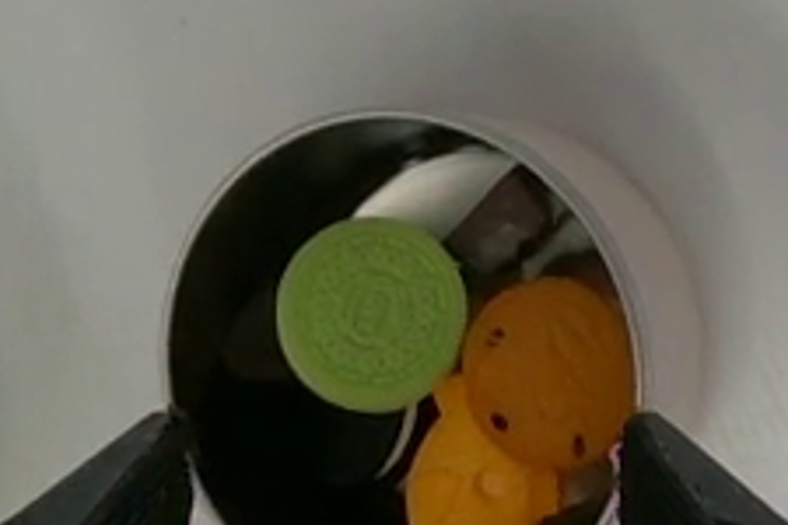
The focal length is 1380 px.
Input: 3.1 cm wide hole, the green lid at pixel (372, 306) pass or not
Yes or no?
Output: no
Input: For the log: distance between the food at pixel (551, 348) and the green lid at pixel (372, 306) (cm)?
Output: 4.2 cm
